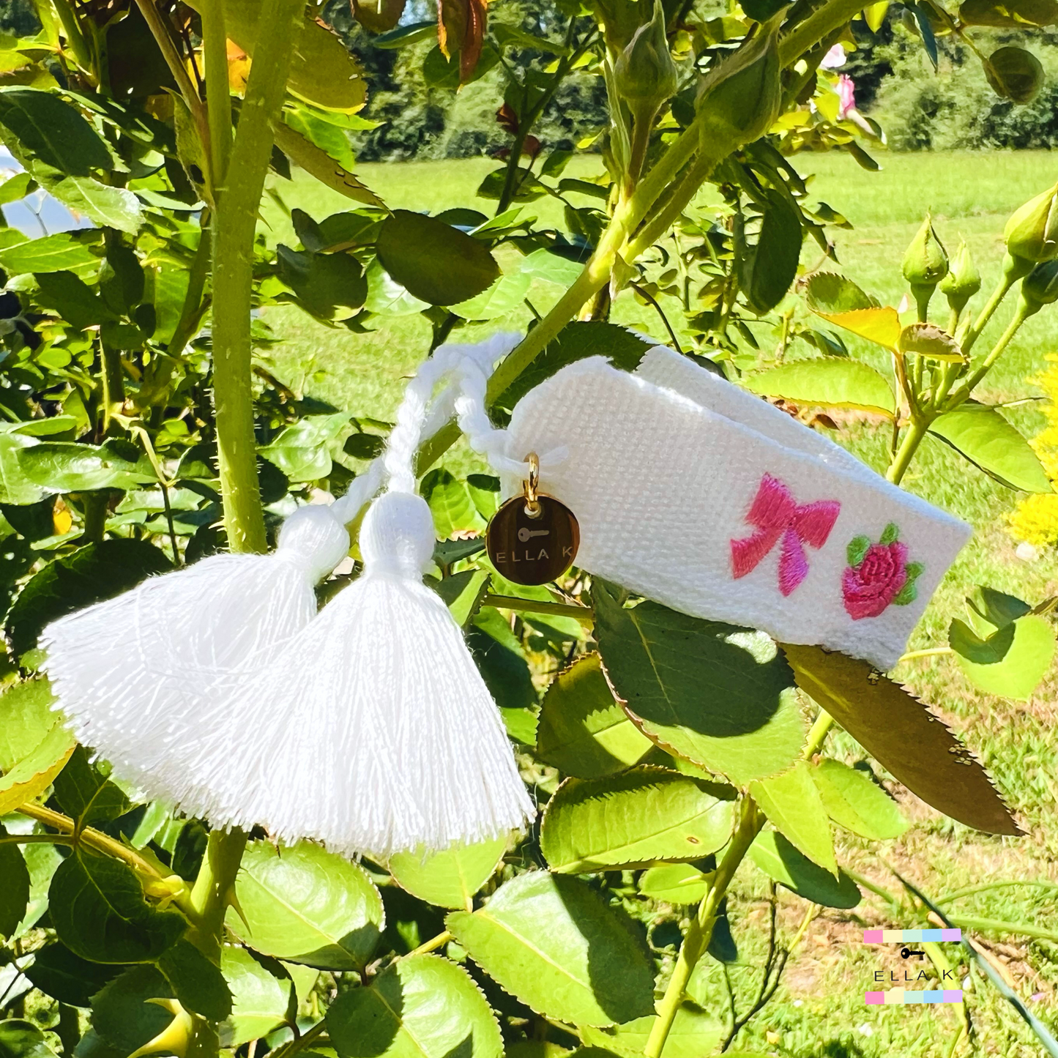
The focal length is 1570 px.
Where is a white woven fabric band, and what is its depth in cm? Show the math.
Position in the image: (732, 508)
Edges: (516, 406), (926, 600)
Apparent size = √((926 − 516)² + (600 − 406)²) = 454 px
Physical size ≈ 7.9 cm
Depth = focal length × physical size / apparent size = 1570 × 7.9 / 454 = 27.3 cm
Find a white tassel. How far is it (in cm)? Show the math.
Position in the image: (378, 689)
Edges: (340, 850), (458, 346)
Apparent size = √((458 − 340)² + (850 − 346)²) = 518 px
Physical size ≈ 7.7 cm
Depth = focal length × physical size / apparent size = 1570 × 7.7 / 518 = 23.3 cm
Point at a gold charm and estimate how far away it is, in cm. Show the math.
Position in the image: (532, 534)
Edges: (529, 584), (535, 453)
Apparent size = √((535 − 529)² + (584 − 453)²) = 131 px
Physical size ≈ 2.1 cm
Depth = focal length × physical size / apparent size = 1570 × 2.1 / 131 = 25.2 cm
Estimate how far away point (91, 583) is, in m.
0.338
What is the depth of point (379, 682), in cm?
23.5
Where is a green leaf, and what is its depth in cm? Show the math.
Position in the image: (901, 737)
Edges: (785, 644), (1018, 832)
Apparent size = √((1018 − 785)² + (832 − 644)²) = 299 px
Physical size ≈ 5.1 cm
Depth = focal length × physical size / apparent size = 1570 × 5.1 / 299 = 26.8 cm
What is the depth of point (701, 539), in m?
0.272
